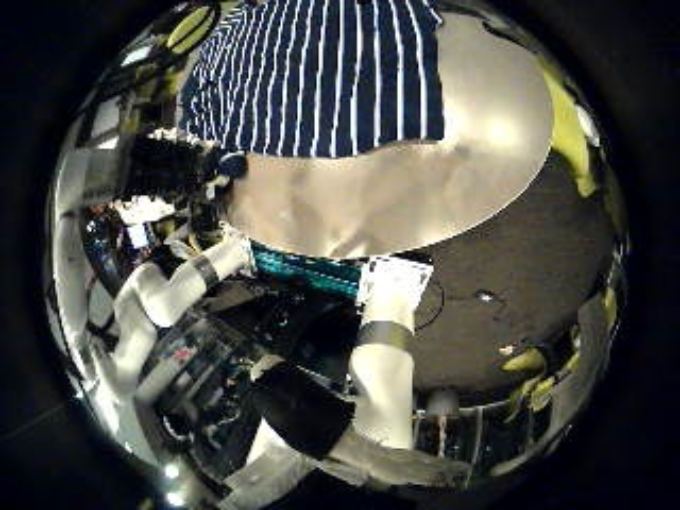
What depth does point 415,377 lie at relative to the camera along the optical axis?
1.687m

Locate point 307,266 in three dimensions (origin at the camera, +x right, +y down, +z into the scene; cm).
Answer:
(-7.0, 4.0, 40.7)

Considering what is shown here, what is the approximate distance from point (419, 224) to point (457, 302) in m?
1.242

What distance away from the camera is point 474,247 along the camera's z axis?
805 millimetres

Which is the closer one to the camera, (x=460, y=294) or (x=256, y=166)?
(x=256, y=166)

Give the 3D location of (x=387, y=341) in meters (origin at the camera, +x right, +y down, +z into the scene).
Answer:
(0.074, 0.125, 0.198)

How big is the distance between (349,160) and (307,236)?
0.147m

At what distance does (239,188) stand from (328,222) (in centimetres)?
20.7

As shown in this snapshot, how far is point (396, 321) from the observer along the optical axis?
22.5cm

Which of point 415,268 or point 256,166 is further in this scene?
point 415,268

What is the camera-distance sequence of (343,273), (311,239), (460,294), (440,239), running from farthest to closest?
(460,294) > (343,273) > (311,239) > (440,239)

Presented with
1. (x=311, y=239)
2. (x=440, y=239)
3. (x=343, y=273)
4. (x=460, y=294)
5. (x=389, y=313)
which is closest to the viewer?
(x=440, y=239)

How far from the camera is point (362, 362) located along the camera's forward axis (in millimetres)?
184

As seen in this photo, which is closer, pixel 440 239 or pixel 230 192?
pixel 440 239

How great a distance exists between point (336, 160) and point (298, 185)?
0.246 ft

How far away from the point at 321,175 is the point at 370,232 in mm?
113

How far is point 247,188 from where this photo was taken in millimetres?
280

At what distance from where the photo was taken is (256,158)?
24.5cm

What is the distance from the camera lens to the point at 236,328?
12.57 inches

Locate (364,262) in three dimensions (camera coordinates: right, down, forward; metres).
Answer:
(0.064, 0.024, 0.337)

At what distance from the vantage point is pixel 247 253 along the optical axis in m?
0.445

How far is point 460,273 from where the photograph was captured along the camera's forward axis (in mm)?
914

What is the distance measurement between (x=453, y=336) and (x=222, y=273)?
1.790 meters
